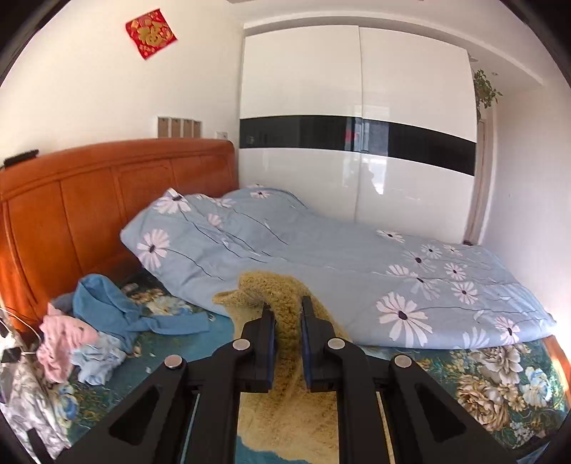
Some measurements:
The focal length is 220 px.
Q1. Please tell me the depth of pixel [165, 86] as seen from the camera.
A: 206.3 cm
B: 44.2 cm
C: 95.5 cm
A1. C

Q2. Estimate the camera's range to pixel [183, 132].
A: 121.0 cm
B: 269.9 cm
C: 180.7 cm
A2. A

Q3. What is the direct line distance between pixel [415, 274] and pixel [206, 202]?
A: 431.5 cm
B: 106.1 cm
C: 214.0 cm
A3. B

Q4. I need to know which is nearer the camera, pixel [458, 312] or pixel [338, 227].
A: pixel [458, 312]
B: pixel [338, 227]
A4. A

